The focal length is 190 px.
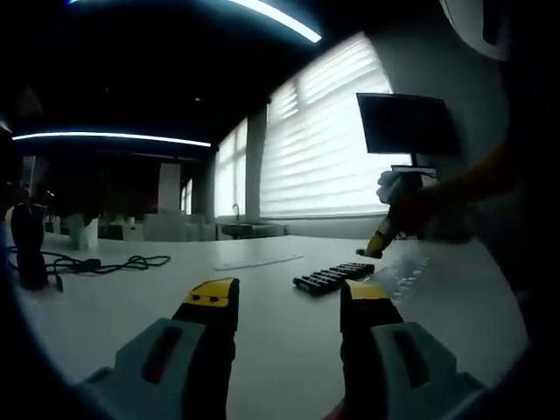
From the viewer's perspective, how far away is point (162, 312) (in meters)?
0.209

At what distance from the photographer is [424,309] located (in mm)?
173

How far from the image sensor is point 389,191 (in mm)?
385

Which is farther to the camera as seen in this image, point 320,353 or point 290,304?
point 290,304

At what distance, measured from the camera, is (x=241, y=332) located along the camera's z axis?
198 mm

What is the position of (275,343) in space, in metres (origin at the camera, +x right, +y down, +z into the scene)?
(-0.013, 0.160, 0.172)

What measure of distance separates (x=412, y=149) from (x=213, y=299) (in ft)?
3.430

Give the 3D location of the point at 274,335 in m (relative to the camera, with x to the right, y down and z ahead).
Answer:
(-0.015, 0.162, 0.191)

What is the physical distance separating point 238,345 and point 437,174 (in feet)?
3.650

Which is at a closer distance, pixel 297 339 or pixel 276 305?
pixel 297 339

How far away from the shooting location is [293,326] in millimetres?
212

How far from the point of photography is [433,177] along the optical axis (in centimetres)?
74.8

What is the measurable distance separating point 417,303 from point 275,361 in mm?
221

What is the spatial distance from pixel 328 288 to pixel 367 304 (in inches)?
10.08

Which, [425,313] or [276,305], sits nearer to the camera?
[425,313]

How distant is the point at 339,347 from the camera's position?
0.149m

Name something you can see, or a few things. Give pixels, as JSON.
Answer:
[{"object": "blinds", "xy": [316, 149]}]

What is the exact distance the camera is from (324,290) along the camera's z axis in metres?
0.310
